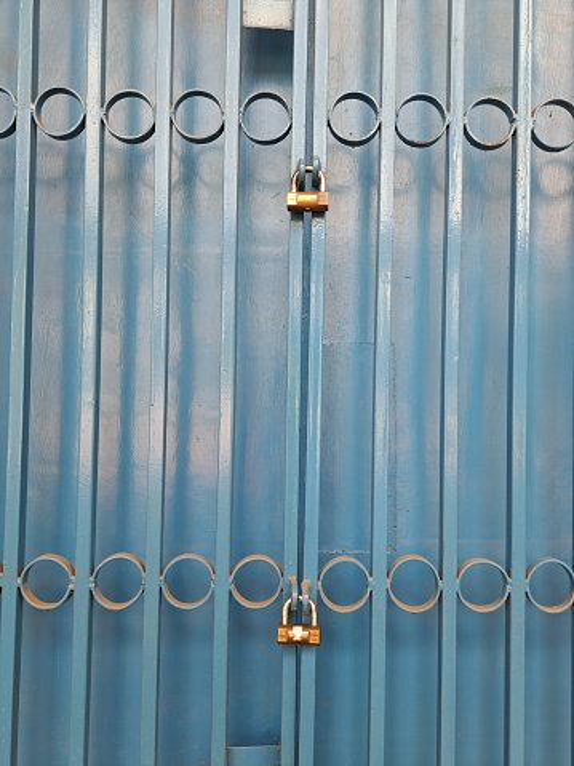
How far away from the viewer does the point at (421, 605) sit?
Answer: 1.67 m
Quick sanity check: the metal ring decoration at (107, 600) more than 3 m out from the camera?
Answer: no
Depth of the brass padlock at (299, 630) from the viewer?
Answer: 1.55 m
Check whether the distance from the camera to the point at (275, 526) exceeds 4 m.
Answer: no
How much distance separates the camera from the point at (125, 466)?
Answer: 1.67 m
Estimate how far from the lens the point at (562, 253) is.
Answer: 1.71 m
